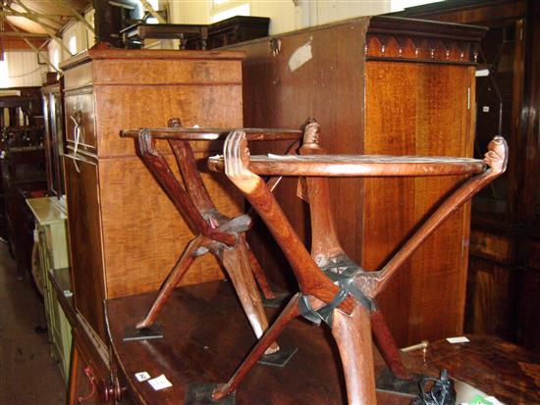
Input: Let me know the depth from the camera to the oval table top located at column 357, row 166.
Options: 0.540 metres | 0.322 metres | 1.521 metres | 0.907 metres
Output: 1.521 metres
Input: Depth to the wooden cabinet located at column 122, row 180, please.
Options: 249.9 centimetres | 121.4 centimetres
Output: 249.9 centimetres
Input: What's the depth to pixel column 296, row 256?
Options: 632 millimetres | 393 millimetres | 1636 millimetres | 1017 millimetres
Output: 1636 millimetres
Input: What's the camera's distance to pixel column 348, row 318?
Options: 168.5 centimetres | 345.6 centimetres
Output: 168.5 centimetres
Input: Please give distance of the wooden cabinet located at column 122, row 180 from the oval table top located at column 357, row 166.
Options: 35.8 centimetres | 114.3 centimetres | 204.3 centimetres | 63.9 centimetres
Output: 114.3 centimetres
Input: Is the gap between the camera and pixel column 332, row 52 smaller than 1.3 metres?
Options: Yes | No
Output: No
